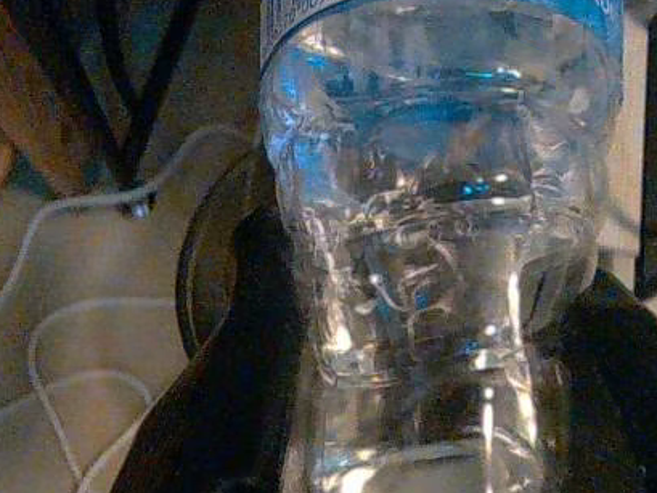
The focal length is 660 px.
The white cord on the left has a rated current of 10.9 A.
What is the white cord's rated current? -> The white cord's rated current is 10.9 A.
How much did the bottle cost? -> Can't tell from the photo.
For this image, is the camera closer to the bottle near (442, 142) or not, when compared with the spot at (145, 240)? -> yes
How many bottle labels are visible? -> One label.
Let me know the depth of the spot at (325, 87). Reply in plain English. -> The estimated depth of the spot at (325, 87) from the camera is 3.2 inches.
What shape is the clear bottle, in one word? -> Cylindrical
